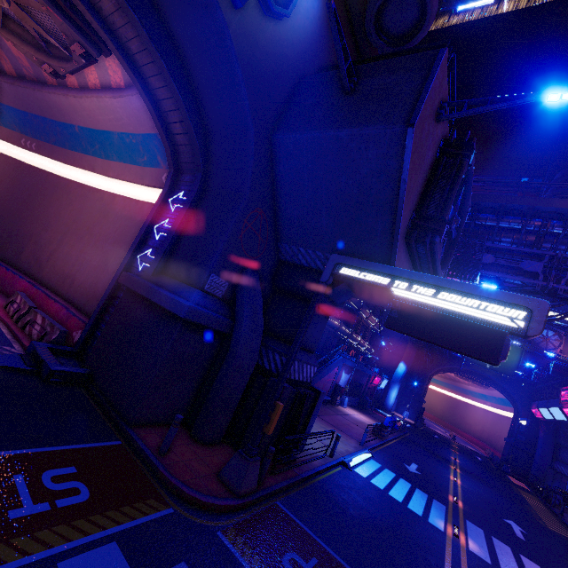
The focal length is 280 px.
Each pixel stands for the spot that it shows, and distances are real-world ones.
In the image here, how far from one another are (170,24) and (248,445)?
43.0 feet

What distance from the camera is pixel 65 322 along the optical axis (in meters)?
13.0

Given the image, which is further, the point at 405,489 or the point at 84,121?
the point at 84,121

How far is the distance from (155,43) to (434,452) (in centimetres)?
3708

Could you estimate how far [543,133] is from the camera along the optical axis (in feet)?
207

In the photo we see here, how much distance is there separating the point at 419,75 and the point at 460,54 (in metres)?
72.7

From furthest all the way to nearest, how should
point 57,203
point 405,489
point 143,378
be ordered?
point 57,203
point 405,489
point 143,378

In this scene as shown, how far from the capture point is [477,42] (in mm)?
56938

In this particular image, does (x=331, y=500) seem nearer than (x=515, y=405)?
Yes

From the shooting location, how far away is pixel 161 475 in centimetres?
704

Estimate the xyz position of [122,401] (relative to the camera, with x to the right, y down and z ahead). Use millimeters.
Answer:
(-5025, 3668, 8859)

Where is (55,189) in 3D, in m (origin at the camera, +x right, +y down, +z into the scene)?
(-14.52, -6.01, 18.05)

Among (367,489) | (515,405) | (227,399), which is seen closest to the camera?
(227,399)

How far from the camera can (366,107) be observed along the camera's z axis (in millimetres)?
8586

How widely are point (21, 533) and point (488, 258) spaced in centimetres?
2527

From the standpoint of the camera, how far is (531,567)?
11828mm

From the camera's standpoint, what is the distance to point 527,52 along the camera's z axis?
52281mm

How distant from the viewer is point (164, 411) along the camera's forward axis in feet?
30.4

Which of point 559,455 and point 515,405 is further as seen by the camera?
point 515,405

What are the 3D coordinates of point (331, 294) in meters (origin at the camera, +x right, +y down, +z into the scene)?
(2.00, 0.43, 11.99)

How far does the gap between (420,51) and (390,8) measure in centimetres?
354

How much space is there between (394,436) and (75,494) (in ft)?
89.0

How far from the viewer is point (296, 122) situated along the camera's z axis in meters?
9.94
